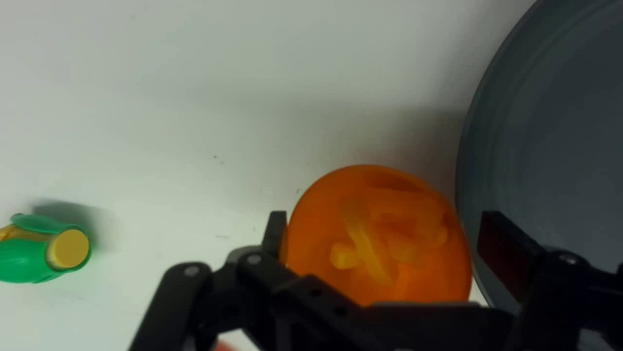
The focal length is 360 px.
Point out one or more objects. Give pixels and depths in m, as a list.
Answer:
- green-yellow toy (53, 249): 0.229 m
- orange cup (404, 278): 0.156 m

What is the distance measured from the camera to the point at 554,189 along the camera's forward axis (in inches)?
8.01

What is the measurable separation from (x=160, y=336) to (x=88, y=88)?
22.5 centimetres

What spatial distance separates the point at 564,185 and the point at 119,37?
29.1 centimetres

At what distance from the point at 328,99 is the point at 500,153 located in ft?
0.340

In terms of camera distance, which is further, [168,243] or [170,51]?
[168,243]

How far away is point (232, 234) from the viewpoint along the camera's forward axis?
24.4cm

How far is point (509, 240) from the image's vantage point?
5.28 inches

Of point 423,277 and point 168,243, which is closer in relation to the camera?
point 423,277

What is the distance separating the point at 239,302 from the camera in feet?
0.373

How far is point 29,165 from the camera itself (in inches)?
10.40

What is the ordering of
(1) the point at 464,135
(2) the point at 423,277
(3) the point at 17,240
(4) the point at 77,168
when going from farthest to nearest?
(4) the point at 77,168 > (3) the point at 17,240 > (1) the point at 464,135 > (2) the point at 423,277

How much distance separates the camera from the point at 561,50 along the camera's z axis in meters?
0.186

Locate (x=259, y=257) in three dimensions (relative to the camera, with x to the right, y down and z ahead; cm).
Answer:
(-1.7, 2.6, 11.5)

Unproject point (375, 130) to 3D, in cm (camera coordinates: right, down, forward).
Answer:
(3.8, -2.8, 21.8)

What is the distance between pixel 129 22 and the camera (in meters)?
0.236

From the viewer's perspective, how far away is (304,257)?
16.4 cm

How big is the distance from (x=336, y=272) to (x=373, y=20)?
0.145m
